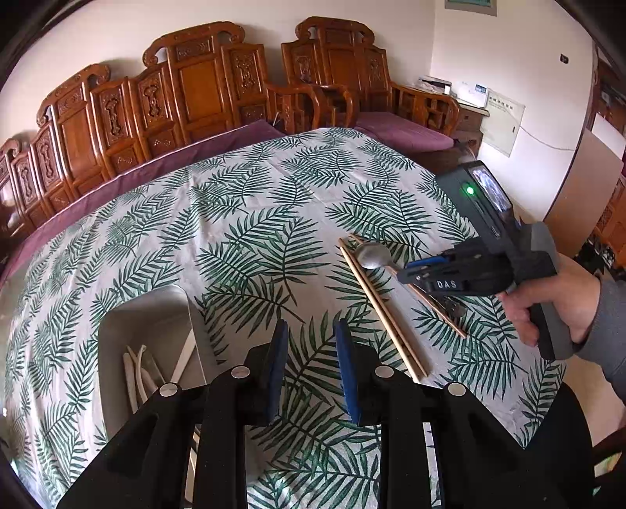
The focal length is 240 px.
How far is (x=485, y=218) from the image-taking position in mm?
145

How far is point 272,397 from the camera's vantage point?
7.6cm

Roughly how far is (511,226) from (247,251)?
30.4cm

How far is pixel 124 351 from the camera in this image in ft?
0.671

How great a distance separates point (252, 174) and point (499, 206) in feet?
1.460

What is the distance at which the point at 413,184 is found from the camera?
0.443 meters

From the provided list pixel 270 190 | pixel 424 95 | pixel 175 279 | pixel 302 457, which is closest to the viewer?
pixel 302 457

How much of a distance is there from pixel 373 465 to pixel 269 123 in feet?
4.175

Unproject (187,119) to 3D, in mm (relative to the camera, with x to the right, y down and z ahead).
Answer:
(-608, -714, 894)

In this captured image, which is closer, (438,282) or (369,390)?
(369,390)

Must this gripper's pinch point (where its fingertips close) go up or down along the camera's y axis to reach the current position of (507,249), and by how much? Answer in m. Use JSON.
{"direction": "up", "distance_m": 0.048}

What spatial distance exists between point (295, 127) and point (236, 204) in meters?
0.647

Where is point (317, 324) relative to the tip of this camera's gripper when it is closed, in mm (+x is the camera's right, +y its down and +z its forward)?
(5, 26, 120)

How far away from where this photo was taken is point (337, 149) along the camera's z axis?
0.546 meters

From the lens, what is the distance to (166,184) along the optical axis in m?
0.469

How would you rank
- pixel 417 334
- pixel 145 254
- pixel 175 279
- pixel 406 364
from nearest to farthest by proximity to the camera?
pixel 406 364 < pixel 417 334 < pixel 175 279 < pixel 145 254

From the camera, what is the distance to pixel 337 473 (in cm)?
15.1

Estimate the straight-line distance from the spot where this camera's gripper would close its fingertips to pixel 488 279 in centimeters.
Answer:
13.7

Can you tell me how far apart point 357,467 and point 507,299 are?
0.192 m

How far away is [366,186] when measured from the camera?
42.9 cm

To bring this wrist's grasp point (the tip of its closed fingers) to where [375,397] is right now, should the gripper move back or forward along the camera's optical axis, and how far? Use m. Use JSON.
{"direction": "back", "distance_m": 0.058}

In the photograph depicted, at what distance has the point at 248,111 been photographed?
100.8 centimetres

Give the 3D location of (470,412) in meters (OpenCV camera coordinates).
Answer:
(0.050, 0.047, 0.054)

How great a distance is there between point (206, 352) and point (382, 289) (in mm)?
206

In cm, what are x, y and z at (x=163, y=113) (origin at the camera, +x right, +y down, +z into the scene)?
(-71.6, -73.6, 81.7)

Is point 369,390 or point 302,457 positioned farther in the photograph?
point 302,457
